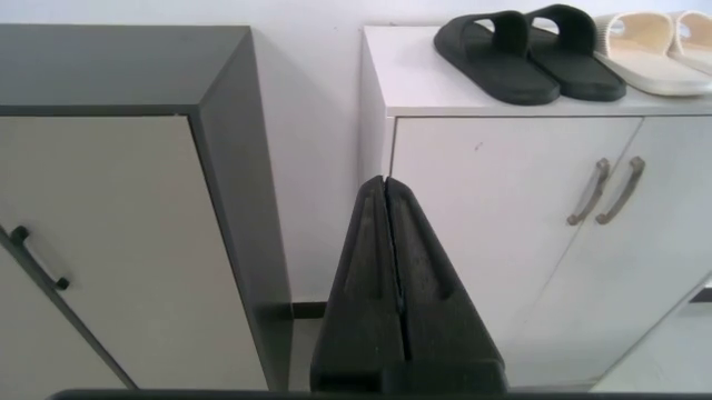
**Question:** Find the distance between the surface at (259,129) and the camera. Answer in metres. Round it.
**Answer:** About 0.53 metres.

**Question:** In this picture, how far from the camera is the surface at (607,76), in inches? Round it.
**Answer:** Looks like 13 inches.

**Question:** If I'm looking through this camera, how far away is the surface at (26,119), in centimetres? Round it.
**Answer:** Depth: 29 centimetres.

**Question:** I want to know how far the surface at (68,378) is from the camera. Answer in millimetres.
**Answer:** Estimated at 587 millimetres.

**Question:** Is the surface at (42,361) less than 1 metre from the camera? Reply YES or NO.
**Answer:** YES

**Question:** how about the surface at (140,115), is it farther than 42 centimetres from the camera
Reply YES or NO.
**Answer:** NO

